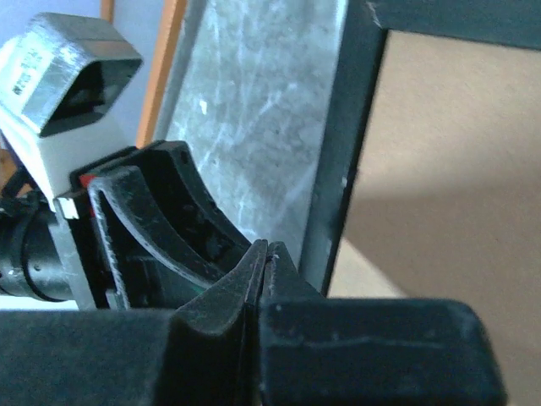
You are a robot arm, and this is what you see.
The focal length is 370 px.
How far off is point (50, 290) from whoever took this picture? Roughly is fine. 19cm
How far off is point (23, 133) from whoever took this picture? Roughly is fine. 15cm
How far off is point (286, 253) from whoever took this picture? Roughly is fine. 12cm
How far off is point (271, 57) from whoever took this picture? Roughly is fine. 21cm
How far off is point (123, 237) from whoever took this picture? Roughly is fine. 16cm
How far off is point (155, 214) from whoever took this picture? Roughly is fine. 16cm
